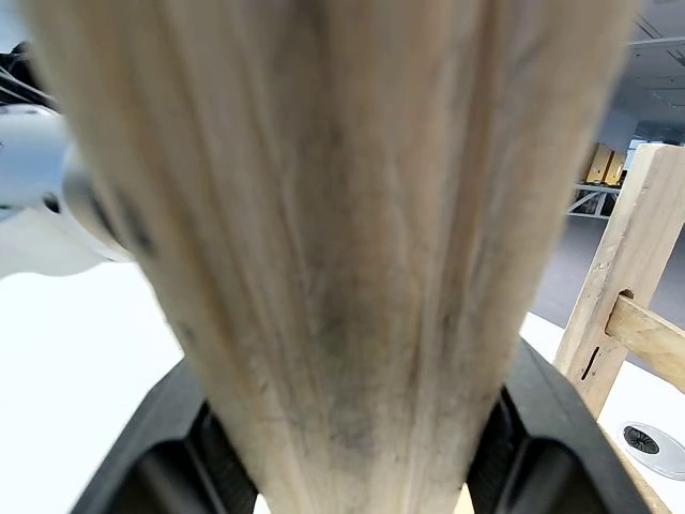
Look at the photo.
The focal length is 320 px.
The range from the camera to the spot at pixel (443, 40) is 61 mm.
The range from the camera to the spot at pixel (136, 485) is 63 mm.
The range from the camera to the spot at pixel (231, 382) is 67 mm.
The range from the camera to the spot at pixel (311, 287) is 56 mm.
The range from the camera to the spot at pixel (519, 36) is 63 mm.
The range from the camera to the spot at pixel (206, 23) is 39 mm.
